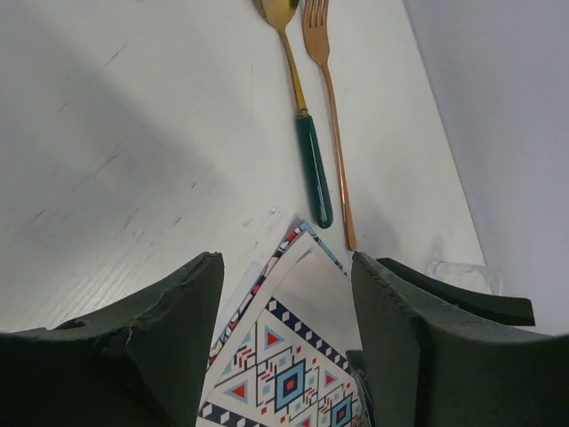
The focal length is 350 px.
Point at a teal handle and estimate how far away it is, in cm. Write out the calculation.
Location: (321, 205)
Opposite edges: (304, 116), (325, 228)
Apparent size = sqrt((325 - 304)^2 + (228 - 116)^2) = 114 px
Physical size ≈ 8.3 cm
Depth = focal length * physical size / apparent size = 350 * 8.3 / 114 = 25.5 cm
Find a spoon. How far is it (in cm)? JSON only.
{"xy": [311, 156], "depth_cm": 24.0}
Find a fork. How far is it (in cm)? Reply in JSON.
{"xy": [315, 22], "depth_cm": 23.2}
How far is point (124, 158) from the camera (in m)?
0.164
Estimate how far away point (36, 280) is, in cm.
14.7
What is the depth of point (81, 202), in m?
0.154
